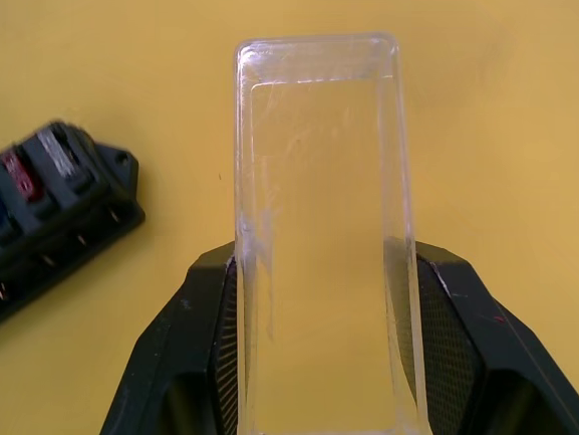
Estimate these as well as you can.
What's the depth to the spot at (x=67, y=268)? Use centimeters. It's about 14.1 centimeters away.
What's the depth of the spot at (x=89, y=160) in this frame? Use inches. I'd say 5.3 inches.
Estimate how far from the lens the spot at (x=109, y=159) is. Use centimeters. It's about 14.7 centimeters away.
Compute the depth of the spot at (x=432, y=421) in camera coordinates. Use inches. Roughly 2.9 inches.
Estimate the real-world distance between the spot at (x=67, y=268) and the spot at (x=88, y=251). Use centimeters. roughly 0.9 centimeters
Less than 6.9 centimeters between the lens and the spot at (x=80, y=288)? no
